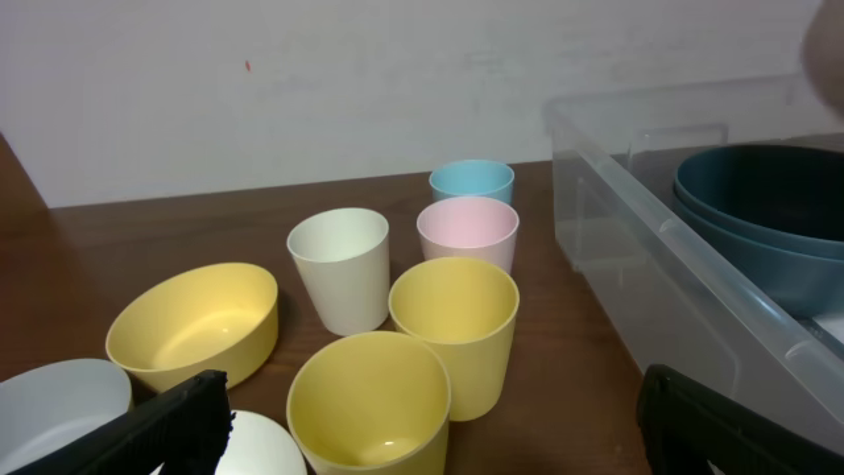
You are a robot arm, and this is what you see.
Depth-wise, along the approach, the yellow cup located at 455,294 lies in front of the fingers by 17.6 centimetres.
The side offset from the fingertips to the yellow cup located at 455,294 works out to 2.1 centimetres to the right.
The forward offset of the pink cup located at 467,224 from the gripper's fingertips along the tool axis is 25.4 centimetres.
